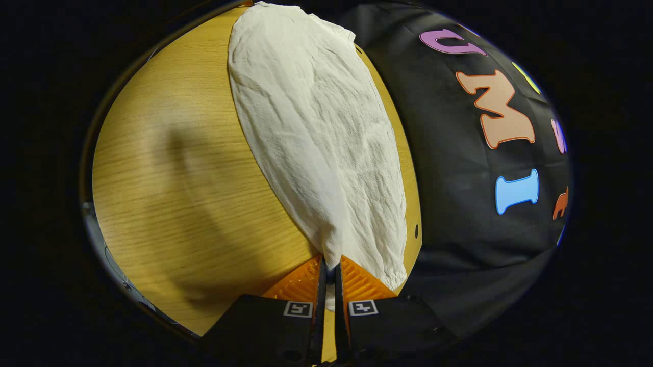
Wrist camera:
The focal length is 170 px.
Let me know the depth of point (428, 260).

61.8 cm

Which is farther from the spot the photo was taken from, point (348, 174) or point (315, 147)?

point (348, 174)

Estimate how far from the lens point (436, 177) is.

56.7 cm

